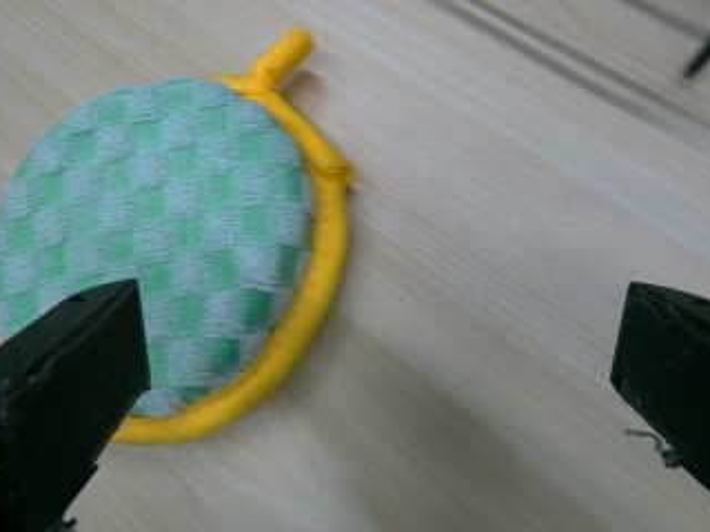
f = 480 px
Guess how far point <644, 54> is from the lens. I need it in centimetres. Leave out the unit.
16.8
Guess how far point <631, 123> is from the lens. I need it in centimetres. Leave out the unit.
16.3
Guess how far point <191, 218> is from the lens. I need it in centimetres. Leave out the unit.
13.9
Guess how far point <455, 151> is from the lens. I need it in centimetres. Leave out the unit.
16.7
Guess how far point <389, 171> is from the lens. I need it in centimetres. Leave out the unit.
16.8
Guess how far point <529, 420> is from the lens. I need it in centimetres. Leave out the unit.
14.4
